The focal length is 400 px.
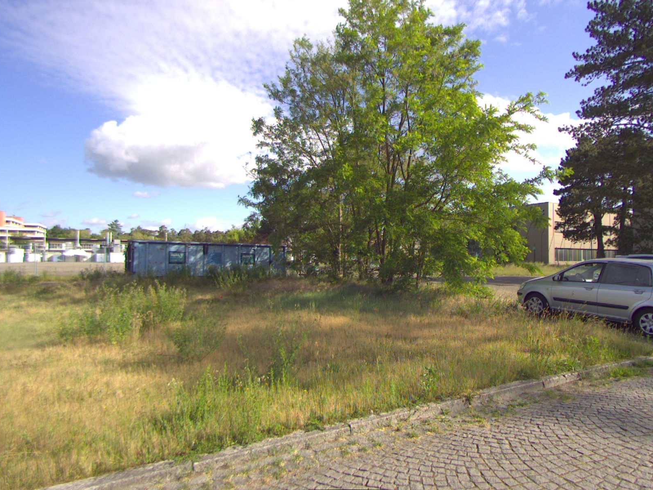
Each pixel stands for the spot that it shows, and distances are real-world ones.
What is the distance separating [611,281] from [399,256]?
5595mm

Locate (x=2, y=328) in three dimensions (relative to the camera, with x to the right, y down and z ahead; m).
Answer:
(-6.15, 1.52, 8.00)

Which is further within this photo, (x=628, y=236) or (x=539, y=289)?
(x=628, y=236)

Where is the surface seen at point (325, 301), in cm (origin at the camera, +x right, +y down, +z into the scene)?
(-2, 143, 1046)

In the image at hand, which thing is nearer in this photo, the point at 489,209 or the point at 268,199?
the point at 489,209

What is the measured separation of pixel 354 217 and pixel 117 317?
869 cm

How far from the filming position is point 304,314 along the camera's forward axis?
896 centimetres

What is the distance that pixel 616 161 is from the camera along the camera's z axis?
69.6 feet

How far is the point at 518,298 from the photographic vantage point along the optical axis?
10212 mm

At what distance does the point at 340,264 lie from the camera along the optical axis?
14741 mm

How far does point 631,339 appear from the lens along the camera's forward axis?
6.52 m

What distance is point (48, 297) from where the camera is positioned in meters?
12.1

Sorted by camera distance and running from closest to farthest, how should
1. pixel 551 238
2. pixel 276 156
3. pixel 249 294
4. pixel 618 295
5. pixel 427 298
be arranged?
1. pixel 618 295
2. pixel 427 298
3. pixel 249 294
4. pixel 276 156
5. pixel 551 238

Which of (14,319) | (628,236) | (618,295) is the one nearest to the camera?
(618,295)

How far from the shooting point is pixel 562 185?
166 feet

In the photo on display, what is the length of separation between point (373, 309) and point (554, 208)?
55437mm

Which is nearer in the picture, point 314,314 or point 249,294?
point 314,314

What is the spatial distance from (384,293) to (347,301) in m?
1.30

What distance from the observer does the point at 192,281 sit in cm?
1553

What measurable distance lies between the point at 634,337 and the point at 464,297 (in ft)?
12.6

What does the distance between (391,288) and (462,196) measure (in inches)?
125

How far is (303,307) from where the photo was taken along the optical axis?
9.93m

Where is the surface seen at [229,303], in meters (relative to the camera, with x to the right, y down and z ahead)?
(-2.51, 1.46, 10.64)
